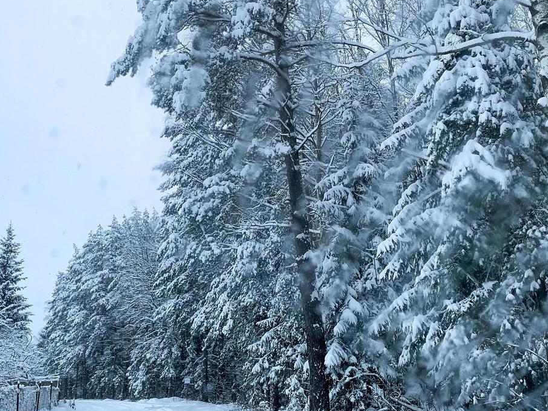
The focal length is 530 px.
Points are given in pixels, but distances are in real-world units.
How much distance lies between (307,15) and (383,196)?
4710 mm

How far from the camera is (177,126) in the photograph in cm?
1952

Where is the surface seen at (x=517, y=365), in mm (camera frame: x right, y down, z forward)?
(3467, 2268, 7503)

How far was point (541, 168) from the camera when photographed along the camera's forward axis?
27.4 feet

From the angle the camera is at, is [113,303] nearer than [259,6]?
No

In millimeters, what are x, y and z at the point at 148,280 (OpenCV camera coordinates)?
(-9889, 5918, 41452)

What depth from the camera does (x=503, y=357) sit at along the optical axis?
767 centimetres

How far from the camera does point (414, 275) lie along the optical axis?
33.0 feet

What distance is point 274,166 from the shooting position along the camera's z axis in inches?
559

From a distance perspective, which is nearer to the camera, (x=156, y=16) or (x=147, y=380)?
(x=156, y=16)

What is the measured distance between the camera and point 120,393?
50.4 m

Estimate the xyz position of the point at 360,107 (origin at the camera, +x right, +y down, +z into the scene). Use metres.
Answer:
(2.16, -2.45, 13.07)

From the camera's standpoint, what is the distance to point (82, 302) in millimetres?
48442

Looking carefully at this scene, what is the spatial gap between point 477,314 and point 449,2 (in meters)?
5.37

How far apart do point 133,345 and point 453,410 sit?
4099 centimetres

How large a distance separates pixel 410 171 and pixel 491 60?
9.12 ft

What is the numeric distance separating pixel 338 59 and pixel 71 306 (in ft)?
143

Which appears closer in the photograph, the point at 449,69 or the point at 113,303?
the point at 449,69

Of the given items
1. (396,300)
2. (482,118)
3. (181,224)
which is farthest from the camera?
(181,224)

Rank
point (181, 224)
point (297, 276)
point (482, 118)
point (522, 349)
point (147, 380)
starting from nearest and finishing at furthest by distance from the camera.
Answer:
point (522, 349)
point (482, 118)
point (297, 276)
point (181, 224)
point (147, 380)

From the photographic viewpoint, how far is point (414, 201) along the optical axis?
9290mm

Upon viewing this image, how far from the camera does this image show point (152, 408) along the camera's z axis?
96.5ft

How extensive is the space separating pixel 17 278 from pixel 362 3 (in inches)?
1511
